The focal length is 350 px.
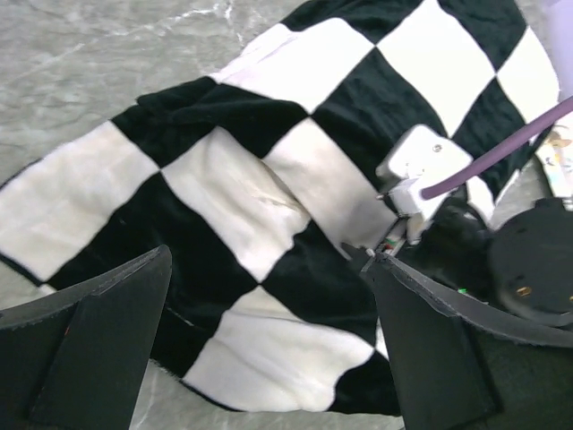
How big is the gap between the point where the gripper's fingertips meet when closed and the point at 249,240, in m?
0.23

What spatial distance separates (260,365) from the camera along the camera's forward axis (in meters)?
0.37

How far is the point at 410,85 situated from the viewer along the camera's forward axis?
0.42 meters

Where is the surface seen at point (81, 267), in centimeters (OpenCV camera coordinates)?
(-18.4, 4.5, 31.4)

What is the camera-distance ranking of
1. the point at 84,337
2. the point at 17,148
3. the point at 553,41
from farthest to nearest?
1. the point at 553,41
2. the point at 17,148
3. the point at 84,337

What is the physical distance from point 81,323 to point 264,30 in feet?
1.48

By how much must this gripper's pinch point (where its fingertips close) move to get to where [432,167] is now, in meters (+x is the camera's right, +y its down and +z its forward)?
(0.104, -0.051, 0.083)

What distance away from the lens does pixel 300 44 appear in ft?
1.25

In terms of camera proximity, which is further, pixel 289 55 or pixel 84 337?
pixel 289 55

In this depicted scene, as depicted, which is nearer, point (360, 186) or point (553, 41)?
point (360, 186)

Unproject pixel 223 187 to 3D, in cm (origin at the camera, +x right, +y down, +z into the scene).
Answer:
(-6.6, -3.2, 37.3)

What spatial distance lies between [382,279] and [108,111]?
33.1cm

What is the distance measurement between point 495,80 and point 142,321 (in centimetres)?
57.8

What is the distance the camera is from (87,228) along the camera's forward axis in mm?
324

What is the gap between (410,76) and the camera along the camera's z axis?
429 millimetres

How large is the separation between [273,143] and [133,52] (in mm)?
182

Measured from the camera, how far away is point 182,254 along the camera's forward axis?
0.34 metres

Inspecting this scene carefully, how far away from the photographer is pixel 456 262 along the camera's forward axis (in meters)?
0.26

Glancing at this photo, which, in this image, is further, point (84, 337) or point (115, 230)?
point (115, 230)

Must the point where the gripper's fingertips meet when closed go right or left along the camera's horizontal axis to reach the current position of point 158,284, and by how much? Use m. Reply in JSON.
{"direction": "left", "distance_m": 0.043}

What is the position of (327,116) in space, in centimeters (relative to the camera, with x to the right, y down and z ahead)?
(4.3, -10.2, 35.7)

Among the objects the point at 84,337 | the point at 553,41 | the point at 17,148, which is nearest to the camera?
the point at 84,337

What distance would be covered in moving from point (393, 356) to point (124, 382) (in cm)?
8.9

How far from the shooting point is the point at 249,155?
1.218ft

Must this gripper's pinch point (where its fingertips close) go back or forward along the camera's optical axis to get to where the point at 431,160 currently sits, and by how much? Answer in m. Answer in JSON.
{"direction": "forward", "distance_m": 0.084}

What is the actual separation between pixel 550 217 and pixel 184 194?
0.30 meters

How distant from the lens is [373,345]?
0.40 meters
